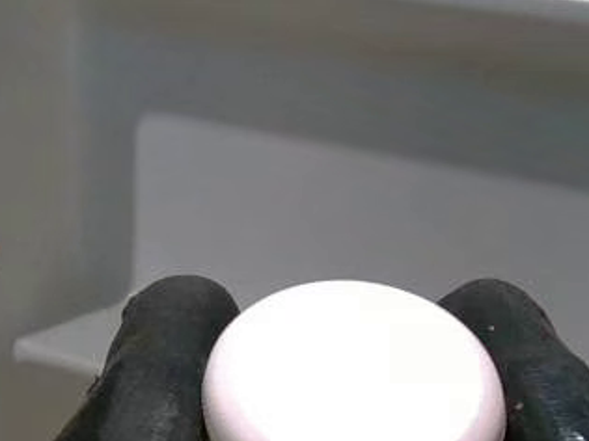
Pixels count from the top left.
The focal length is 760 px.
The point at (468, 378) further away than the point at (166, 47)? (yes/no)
no
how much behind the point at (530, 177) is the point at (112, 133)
64 mm
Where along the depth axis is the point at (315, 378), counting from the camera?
67 mm
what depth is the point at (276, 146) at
369 mm
